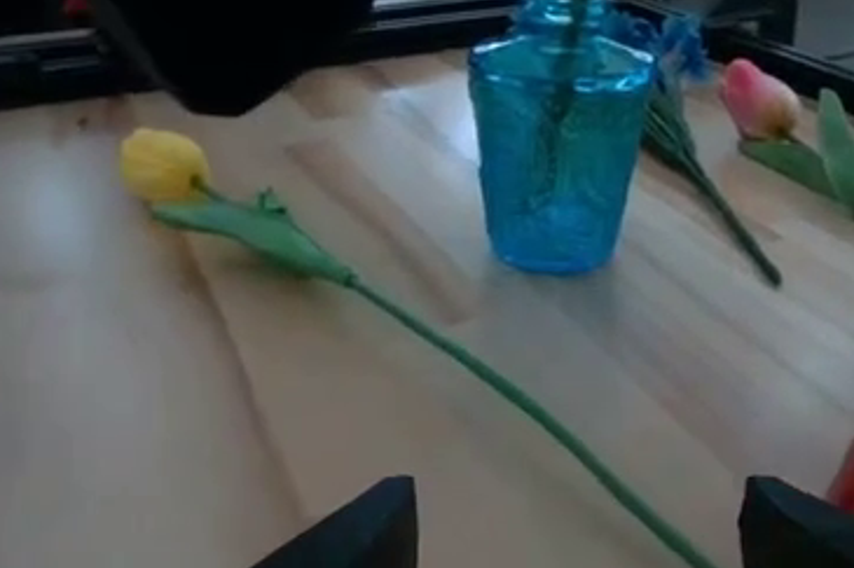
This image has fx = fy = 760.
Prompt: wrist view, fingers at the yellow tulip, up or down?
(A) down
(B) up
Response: B

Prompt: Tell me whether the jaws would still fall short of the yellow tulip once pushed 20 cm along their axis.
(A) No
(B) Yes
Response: B

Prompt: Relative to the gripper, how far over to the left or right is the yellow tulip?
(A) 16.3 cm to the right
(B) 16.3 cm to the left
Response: B

